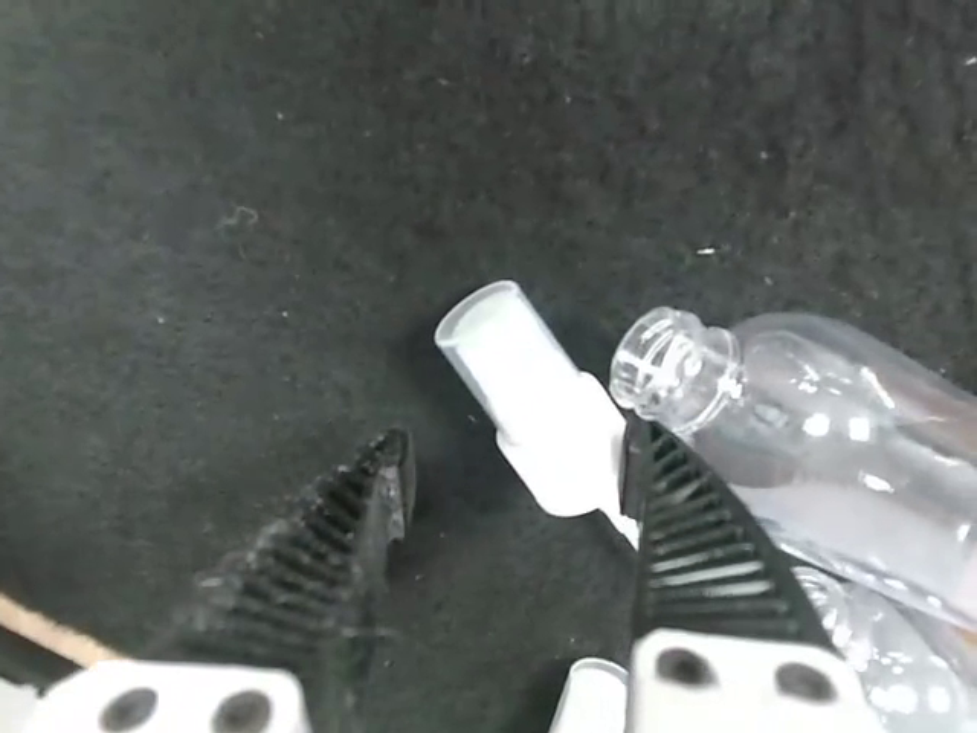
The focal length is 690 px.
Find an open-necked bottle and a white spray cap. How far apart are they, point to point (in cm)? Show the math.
Open-necked bottle: pixel (809, 443), depth ~ 12.7 cm
White spray cap: pixel (519, 382), depth ~ 12.3 cm
Difference in the image plane ~ 5.4 cm
Depth difference = 12.7 - 12.3 = 0.4 cm
Total distance = sqrt(difference in the image plane**2 + depth difference**2) = sqrt(5.4**2 + 0.4**2) = 5.4 cm
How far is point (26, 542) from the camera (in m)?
0.134
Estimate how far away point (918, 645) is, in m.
0.139
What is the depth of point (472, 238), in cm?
12.5
